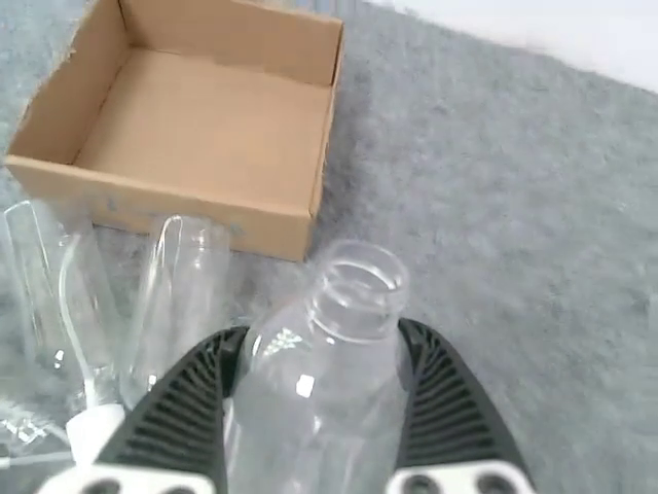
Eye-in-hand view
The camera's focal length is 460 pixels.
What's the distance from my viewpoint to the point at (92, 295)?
I'd estimate 9.9 inches.
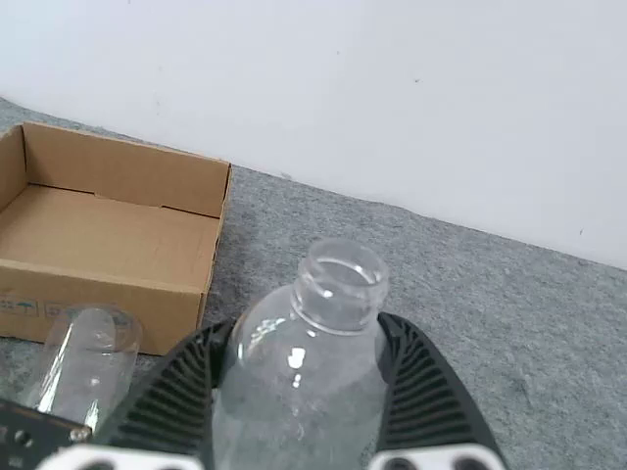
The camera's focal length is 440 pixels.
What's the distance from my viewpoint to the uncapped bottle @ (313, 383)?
I'd estimate 4.3 inches.
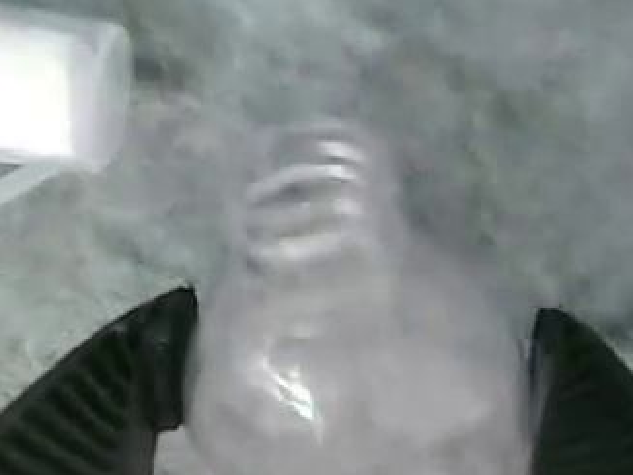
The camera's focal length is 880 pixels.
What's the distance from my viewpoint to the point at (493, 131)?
I'd estimate 4.4 inches.
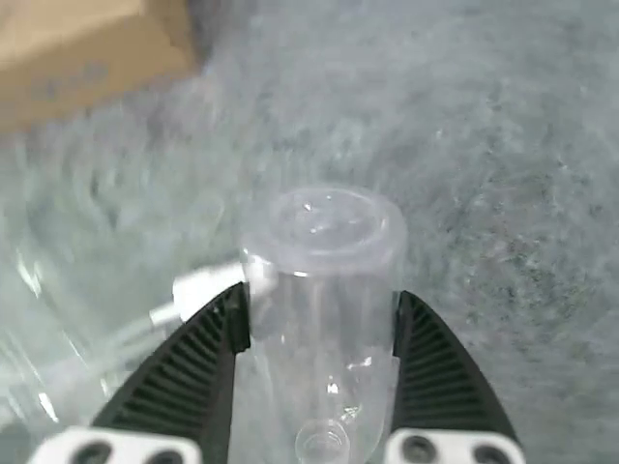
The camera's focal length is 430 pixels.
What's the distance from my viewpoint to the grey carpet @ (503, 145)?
I'd estimate 7.9 inches.
